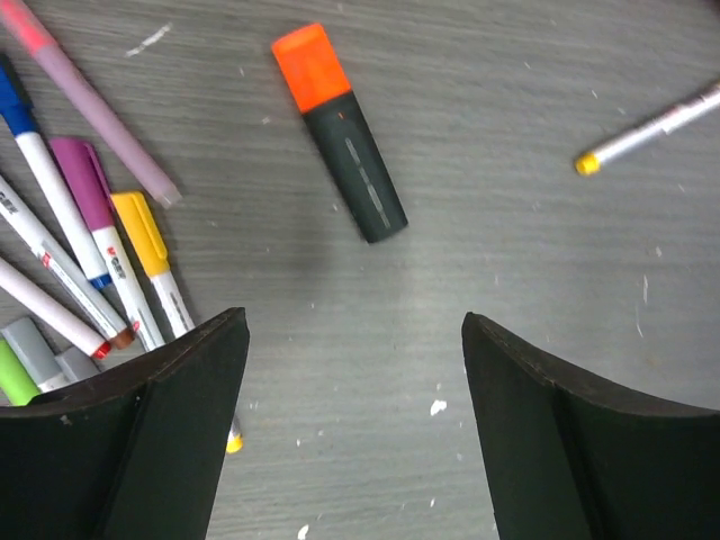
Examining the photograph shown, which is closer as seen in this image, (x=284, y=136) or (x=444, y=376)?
(x=284, y=136)

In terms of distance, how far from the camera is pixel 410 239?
0.240 metres

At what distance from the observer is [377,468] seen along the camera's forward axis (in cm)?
25.8

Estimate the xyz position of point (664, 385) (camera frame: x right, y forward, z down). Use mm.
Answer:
(206, 295, 77)

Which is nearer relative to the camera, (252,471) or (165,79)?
(165,79)

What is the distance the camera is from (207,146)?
21.1 centimetres

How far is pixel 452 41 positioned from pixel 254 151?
0.387ft

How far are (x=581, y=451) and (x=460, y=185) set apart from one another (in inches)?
7.38

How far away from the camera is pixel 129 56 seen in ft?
0.649

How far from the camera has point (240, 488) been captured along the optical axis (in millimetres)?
241

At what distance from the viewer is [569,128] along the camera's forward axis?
250mm

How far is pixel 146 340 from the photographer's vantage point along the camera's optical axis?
0.210m

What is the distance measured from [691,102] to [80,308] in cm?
35.6

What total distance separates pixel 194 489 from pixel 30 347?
15.0 cm

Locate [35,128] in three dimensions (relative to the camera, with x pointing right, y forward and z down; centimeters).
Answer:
(-14.1, 18.9, -6.2)

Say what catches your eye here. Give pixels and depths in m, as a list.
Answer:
- pen caps (80, 168): 0.192 m
- pens (91, 235): 0.200 m
- black highlighter (348, 153): 0.211 m

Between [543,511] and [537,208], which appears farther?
[537,208]

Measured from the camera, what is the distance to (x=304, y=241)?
228 millimetres
